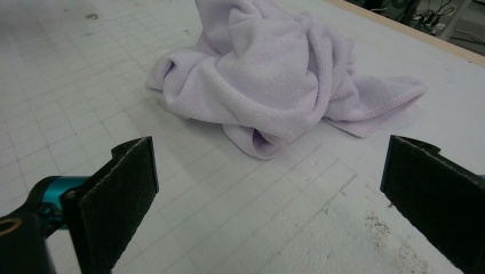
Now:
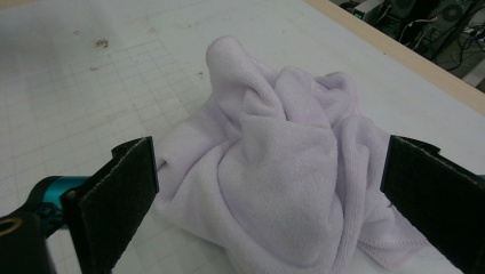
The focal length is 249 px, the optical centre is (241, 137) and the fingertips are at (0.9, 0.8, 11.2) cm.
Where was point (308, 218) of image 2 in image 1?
[291, 73]
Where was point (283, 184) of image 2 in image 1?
[269, 57]
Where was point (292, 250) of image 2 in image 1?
[281, 98]
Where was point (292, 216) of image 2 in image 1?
[279, 74]
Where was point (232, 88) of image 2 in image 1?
[219, 14]
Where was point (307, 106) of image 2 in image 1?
[279, 13]
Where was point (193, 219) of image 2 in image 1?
[199, 104]
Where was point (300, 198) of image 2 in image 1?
[283, 65]
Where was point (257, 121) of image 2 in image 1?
[243, 23]
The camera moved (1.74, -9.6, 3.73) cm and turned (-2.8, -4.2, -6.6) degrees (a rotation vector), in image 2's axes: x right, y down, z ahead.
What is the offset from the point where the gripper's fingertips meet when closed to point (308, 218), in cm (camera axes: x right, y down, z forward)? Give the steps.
Match in image 1: (291, 73)
Lens distortion: small
Corrected for the turn = (291, 73) rotated by (2.8, 4.2, 6.6) degrees = (319, 66)
Parallax in y = 66 - 218 = -152 px
Pixels from centre = 66 - 137 = -71 px
Depth = (focal length × move down - pixels from centre × move ahead) / parallax = (249 × (-9.6) - (-71) × 3.73) / (-152) = (-2390.4 - (-264.83)) / (-152) = -2125.57 / (-152) = 14.0 cm
Right of the camera = (x - centre x) × depth / focal length = (308 - 241) × 14.0 / 249 = 3.8 cm
Down from the camera = (y - centre y) × depth / focal length = (218 - 137) × 14.0 / 249 = 4.6 cm
From the fingertips = (right, down, depth) - fingertips = (3.8, 4.6, 14.0) - (0.9, 0.8, 11.2) = (2.9, 3.8, 2.8) cm
Between the fingers? no
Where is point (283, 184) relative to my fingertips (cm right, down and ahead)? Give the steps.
Match in image 1: (269, 57)
Lens distortion: small
Corrected for the turn = (269, 57) rotated by (2.8, 4.2, 6.6) degrees = (298, 47)
Parallax in y = 47 - 184 = -137 px
Pixels from centre = 47 - 137 = -90 px
Depth = (focal length × move down - pixels from centre × move ahead) / parallax = (249 × (-9.6) - (-90) × 3.73) / (-137) = (-2390.4 - (-335.7)) / (-137) = -2054.7 / (-137) = 15.0 cm
Right of the camera = (x - centre x) × depth / focal length = (283 - 241) × 15.0 / 249 = 2.5 cm
Down from the camera = (y - centre y) × depth / focal length = (184 - 137) × 15.0 / 249 = 2.8 cm
From the fingertips = (right, down, depth) - fingertips = (2.5, 2.8, 15.0) - (0.9, 0.8, 11.2) = (1.6, 2.0, 3.8) cm
Between the fingers? no
